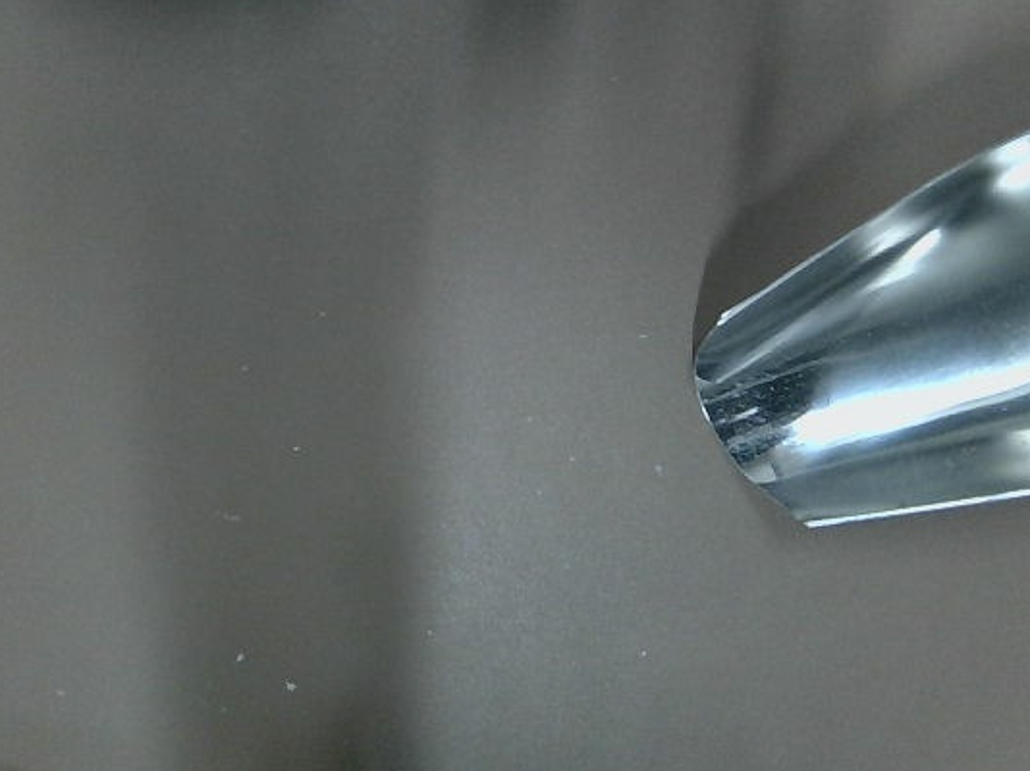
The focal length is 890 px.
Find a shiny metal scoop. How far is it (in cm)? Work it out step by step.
Pixel: (913, 371)
Opposite edges: (891, 208), (935, 508)
Apparent size = sqrt((935 - 891)**2 + (508 - 208)**2) = 303 px
Actual size ~ 8.9 cm
Distance = focal length * actual size / apparent size = 890 * 8.9 / 303 = 26.1 cm
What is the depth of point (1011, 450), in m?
0.25
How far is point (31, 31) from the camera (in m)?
0.27
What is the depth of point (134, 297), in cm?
27.9
